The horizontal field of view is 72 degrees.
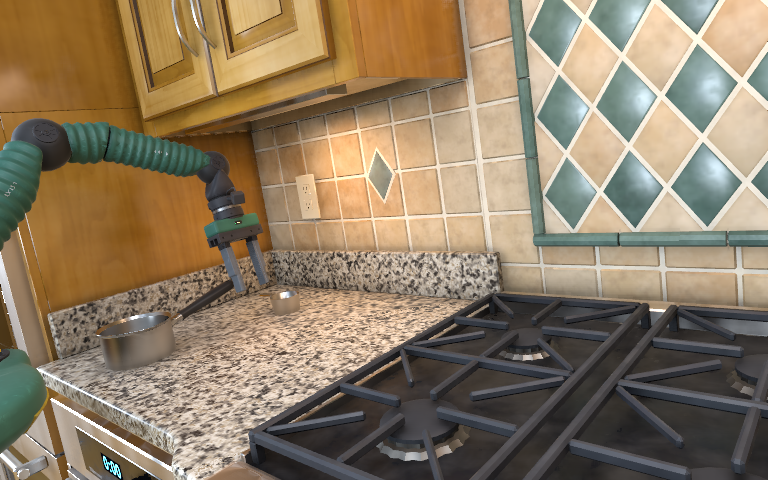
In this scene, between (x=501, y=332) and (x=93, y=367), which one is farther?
(x=93, y=367)

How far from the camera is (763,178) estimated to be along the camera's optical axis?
2.440ft

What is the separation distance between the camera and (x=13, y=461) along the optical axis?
1.20 meters

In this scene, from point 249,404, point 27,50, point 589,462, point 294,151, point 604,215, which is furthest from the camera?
point 294,151

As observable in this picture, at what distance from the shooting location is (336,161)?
1.29 m

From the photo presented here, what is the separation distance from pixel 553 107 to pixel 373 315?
527 millimetres

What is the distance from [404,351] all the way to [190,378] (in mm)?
380

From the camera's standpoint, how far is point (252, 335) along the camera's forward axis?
108.6cm

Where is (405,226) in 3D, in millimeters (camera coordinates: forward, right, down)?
(1197, 48, -30)

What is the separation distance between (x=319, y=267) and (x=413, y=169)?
1.320ft

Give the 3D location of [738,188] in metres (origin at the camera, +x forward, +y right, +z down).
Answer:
(0.768, 0.511, -0.074)

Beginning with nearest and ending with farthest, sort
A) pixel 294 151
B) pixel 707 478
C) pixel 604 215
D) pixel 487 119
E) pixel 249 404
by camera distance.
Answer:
1. pixel 707 478
2. pixel 249 404
3. pixel 604 215
4. pixel 487 119
5. pixel 294 151

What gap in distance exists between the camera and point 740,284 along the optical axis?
2.612 ft

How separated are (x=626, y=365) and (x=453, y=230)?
52.6cm

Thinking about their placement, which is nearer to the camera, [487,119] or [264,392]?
[264,392]

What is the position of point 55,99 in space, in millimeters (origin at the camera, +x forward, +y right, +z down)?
(1133, -698, -299)

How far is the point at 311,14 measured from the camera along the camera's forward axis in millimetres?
806

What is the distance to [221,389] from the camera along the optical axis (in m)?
0.83

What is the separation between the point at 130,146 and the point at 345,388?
65.9cm

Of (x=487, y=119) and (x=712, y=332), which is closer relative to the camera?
(x=712, y=332)

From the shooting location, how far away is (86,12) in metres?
1.18

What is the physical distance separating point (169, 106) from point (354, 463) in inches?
34.20

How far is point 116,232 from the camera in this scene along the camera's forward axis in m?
1.22
